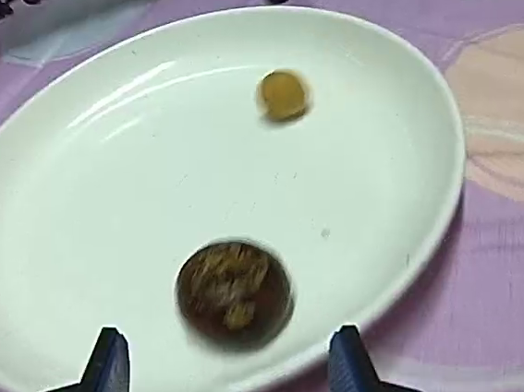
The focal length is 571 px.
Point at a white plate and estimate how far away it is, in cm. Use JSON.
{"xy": [103, 197], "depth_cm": 29.5}
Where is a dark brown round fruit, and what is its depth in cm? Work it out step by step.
Position in the image: (235, 296)
Endpoints: (178, 305), (290, 286)
Apparent size = √((290 - 178)² + (305 - 286)²) = 114 px
True size ≈ 4.1 cm
Depth = focal length · true size / apparent size = 571 · 4.1 / 114 = 20.5 cm
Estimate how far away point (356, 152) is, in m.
0.263
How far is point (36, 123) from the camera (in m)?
0.329
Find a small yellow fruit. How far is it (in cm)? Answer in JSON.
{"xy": [285, 96], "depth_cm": 28.9}
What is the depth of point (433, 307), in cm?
20.5
